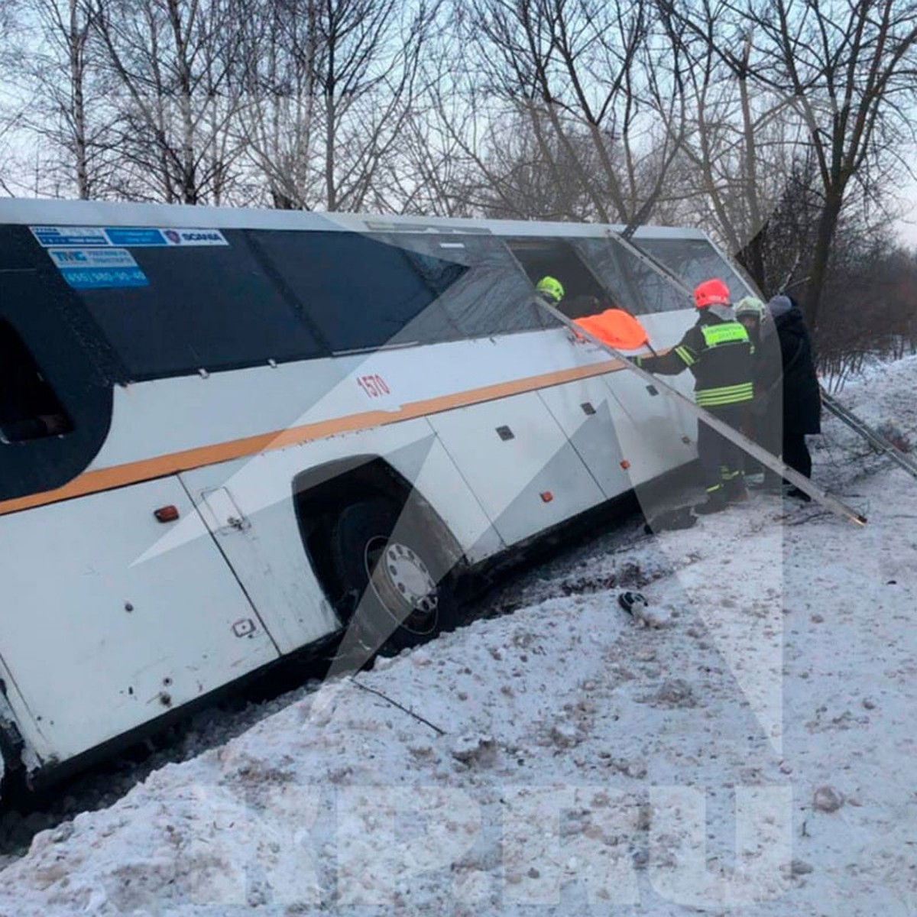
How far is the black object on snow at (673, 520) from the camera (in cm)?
733.2
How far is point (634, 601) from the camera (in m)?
5.18
